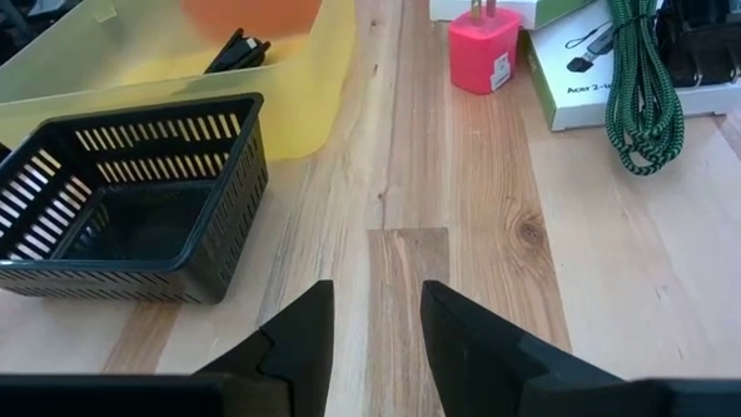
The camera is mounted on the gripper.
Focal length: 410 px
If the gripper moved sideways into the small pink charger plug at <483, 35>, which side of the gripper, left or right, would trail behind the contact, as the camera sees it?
left
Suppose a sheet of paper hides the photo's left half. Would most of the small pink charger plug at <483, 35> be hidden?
no
